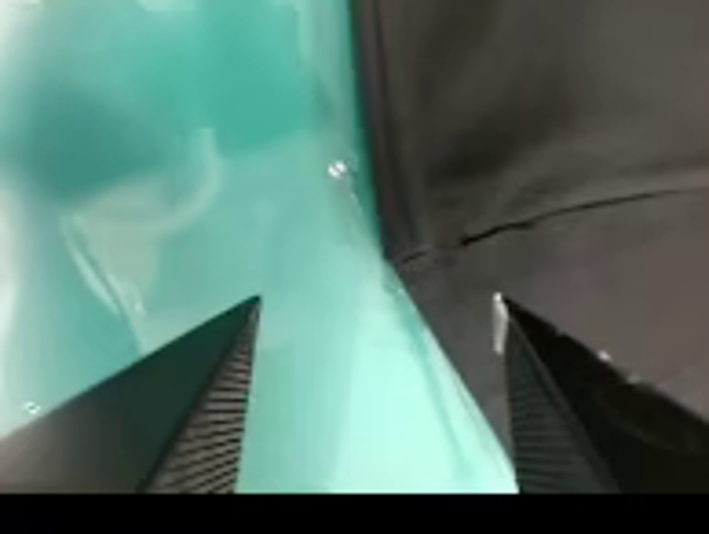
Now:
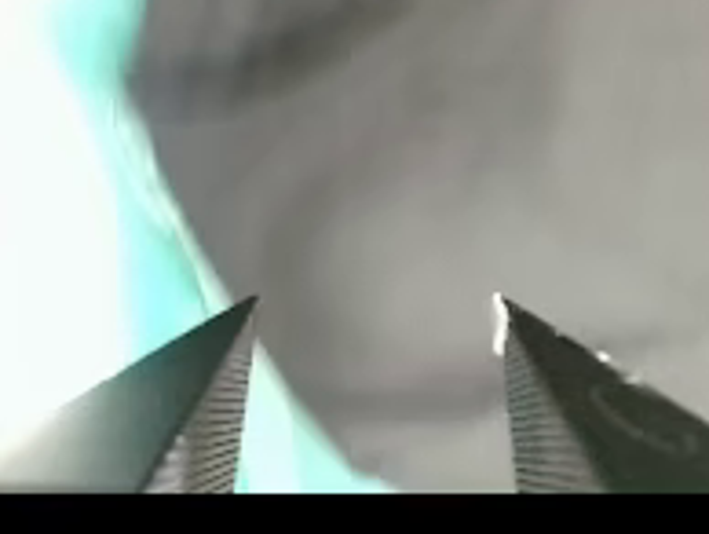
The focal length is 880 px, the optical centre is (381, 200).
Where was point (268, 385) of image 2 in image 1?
[343, 421]
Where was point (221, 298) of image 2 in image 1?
[323, 314]
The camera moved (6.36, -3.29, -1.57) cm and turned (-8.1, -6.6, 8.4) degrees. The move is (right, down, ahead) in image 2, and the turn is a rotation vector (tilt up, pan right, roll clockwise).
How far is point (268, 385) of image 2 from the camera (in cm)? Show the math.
In image 1: (343, 421)
Lens distortion: small
With the camera's turn undone = (343, 421) rotated by (8.1, 6.6, -8.4) degrees = (467, 289)
Parallax in x = 467 - 268 = 199 px
Pixels from centre = 467 - 381 = 86 px
Depth = (focal length * move right - pixels from centre * move ahead) / parallax = (880 * 6.36 - 86 * (-1.57)) / 199 = (5596.8 - (-135.02)) / 199 = 5731.82 / 199 = 28.8 cm
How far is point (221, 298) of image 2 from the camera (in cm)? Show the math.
In image 1: (323, 314)
Lens distortion: small
With the camera's turn undone = (323, 314) rotated by (8.1, 6.6, -8.4) degrees = (432, 189)
Parallax in x = 432 - 221 = 211 px
Pixels from centre = 432 - 381 = 51 px
Depth = (focal length * move right - pixels from centre * move ahead) / parallax = (880 * 6.36 - 51 * (-1.57)) / 211 = (5596.8 - (-80.07)) / 211 = 5676.87 / 211 = 26.9 cm
